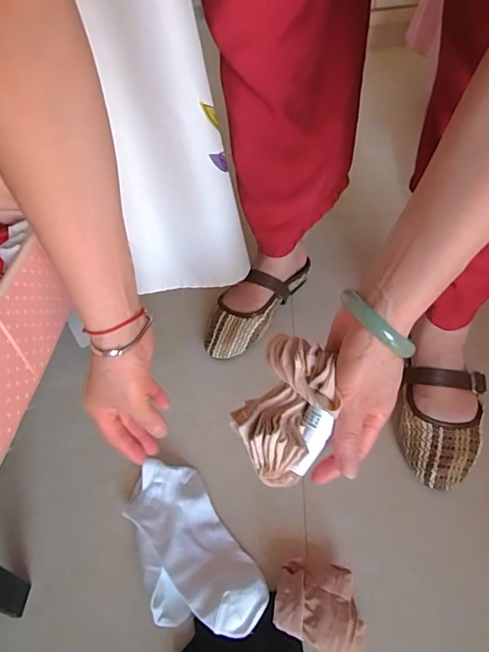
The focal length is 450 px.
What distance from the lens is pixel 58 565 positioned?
487 mm

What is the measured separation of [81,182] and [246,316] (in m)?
0.391

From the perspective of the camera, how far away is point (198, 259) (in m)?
0.545

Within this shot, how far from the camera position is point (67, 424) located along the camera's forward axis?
0.598 m

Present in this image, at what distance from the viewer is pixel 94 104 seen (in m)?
0.281

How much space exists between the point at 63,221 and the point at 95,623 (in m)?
0.401

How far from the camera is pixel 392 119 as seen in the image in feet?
4.465

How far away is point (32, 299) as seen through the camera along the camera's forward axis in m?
0.459

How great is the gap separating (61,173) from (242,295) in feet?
1.357

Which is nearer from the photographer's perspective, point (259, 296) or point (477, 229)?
point (477, 229)

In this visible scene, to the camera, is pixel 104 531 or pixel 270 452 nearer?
pixel 270 452

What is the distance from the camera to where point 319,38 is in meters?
0.460

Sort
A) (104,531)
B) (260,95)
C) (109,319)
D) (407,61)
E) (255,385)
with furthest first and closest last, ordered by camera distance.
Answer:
(407,61)
(255,385)
(104,531)
(260,95)
(109,319)

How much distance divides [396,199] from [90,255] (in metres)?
1.245

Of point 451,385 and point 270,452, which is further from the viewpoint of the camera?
point 451,385

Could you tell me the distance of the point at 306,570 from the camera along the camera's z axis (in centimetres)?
44.3

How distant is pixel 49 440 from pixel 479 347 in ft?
2.036

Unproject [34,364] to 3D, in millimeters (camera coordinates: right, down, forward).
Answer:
(-216, 39, 463)

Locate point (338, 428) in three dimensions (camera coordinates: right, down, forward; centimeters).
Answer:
(7.1, 7.7, 33.9)

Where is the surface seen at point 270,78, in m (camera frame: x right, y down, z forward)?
(0.026, -0.250, 0.454)

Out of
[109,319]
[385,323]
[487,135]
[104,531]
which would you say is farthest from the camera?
[104,531]

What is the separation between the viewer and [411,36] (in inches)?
45.90

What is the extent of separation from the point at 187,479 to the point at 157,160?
351 millimetres
